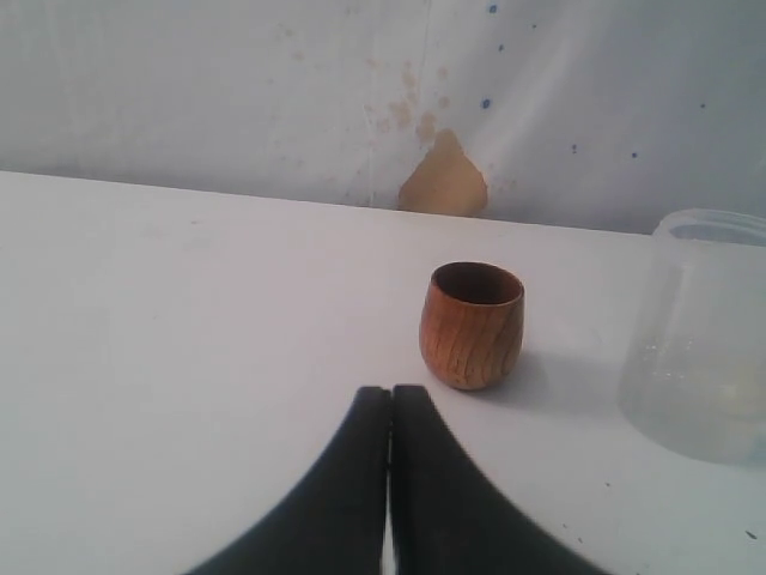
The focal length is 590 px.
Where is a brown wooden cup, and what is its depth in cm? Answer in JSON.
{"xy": [472, 322], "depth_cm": 38.9}
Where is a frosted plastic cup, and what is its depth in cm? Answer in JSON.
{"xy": [692, 386], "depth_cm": 37.2}
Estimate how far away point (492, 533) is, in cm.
6.8
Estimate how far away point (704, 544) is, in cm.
32.9
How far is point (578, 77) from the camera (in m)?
0.690
